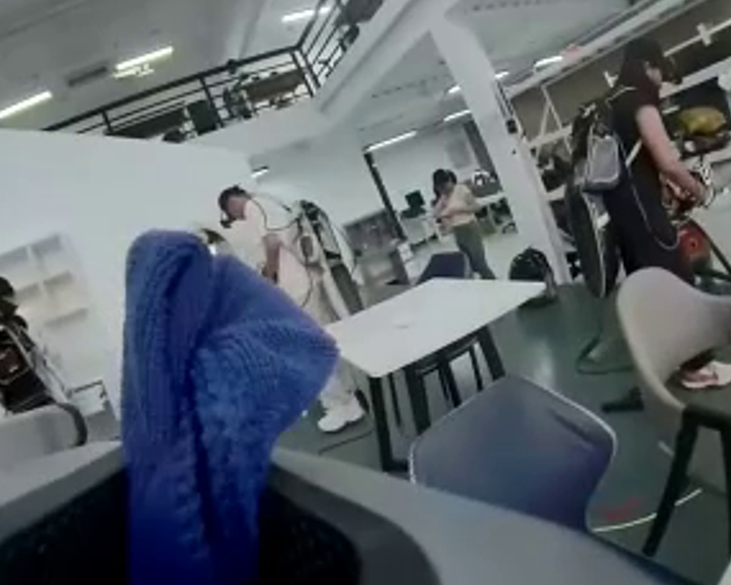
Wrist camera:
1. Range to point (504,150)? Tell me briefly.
Estimated at 10.9 ft.
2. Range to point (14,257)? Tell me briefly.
Estimated at 7.2 ft.
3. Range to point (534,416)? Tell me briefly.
Estimated at 2.5 ft.
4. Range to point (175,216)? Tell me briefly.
Estimated at 9.7 ft.
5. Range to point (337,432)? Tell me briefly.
Estimated at 8.4 ft.
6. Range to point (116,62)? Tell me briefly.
Estimated at 19.6 ft.
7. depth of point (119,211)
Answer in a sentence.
The camera is 8.8 ft from point (119,211).
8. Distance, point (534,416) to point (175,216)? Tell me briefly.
Looks like 9.9 ft.
